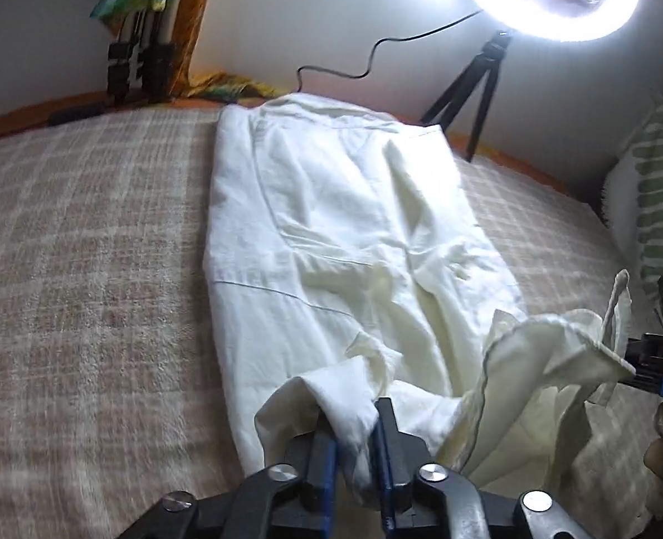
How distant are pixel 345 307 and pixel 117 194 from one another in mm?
188

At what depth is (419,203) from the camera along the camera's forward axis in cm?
29.0

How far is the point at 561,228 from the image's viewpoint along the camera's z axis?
0.46 m

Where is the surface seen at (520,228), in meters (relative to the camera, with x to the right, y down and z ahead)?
(0.237, -0.058, 0.389)

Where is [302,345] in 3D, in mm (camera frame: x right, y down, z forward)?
(-15, 38, 171)

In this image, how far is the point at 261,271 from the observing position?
0.19m

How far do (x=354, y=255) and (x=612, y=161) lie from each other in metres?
0.86

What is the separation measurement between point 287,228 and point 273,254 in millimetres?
26

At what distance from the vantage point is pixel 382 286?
0.20 meters

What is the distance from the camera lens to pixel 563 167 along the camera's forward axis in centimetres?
63.8

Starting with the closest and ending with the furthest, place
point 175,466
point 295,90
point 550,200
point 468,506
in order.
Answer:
point 468,506 → point 175,466 → point 295,90 → point 550,200

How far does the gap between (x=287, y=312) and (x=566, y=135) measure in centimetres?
70.4

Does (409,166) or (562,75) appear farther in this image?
(562,75)

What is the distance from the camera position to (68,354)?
142 mm

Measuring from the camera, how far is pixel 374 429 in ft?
0.33

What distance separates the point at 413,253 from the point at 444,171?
5.30 inches

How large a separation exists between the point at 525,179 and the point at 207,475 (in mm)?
620

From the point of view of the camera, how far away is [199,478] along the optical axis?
0.13 metres

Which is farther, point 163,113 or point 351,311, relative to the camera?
point 163,113

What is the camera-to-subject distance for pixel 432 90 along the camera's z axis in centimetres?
44.5

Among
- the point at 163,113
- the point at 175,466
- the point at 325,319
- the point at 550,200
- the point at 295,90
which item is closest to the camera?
the point at 175,466

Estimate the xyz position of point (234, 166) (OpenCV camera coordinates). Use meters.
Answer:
(-0.072, -0.078, 0.243)

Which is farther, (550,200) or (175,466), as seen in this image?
(550,200)
